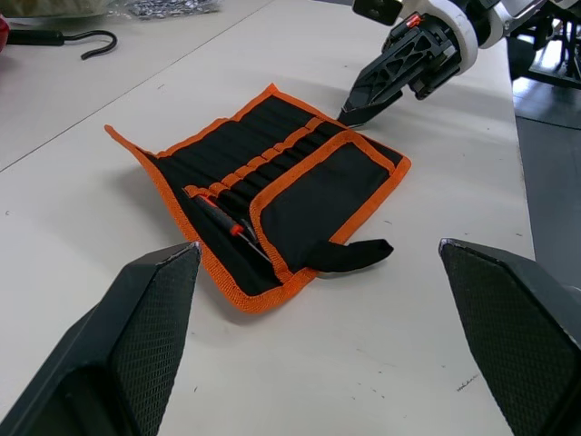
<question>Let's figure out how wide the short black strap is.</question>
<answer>0.017 m</answer>
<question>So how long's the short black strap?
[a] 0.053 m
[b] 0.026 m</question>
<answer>a</answer>
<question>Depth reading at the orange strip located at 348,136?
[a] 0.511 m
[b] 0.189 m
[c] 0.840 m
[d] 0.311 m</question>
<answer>d</answer>
